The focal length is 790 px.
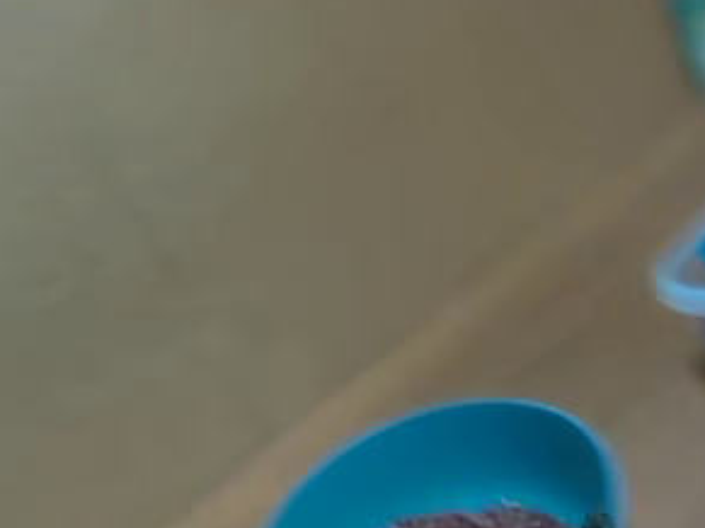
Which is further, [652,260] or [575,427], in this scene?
[652,260]

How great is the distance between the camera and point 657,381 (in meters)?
0.55

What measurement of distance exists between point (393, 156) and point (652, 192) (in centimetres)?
24.2

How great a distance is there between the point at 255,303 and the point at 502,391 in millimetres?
217

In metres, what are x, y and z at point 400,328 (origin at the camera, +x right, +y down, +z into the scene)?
(0.042, 0.062, 0.771)

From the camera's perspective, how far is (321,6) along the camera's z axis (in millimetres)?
721

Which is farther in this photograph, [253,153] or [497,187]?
[497,187]

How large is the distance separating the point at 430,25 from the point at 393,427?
48.3 cm

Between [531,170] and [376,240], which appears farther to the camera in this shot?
[531,170]

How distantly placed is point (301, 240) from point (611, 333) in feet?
0.86

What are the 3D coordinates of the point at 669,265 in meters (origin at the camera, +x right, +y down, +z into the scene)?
(0.193, 0.002, 0.538)

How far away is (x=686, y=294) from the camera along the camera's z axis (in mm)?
492

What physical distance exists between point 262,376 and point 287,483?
0.11m

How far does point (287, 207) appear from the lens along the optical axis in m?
0.70

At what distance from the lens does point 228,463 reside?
26.56 inches

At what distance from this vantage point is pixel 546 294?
0.71 m

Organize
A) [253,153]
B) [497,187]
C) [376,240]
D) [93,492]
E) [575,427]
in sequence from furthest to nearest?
[497,187], [376,240], [253,153], [93,492], [575,427]

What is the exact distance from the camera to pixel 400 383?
676 mm

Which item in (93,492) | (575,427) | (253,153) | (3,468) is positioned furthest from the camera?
(253,153)

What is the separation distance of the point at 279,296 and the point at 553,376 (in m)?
0.24

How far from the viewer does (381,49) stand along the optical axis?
2.498 feet

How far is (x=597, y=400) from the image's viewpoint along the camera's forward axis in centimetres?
55.3

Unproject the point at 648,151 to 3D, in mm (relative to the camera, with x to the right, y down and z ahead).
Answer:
(300, -116, 900)
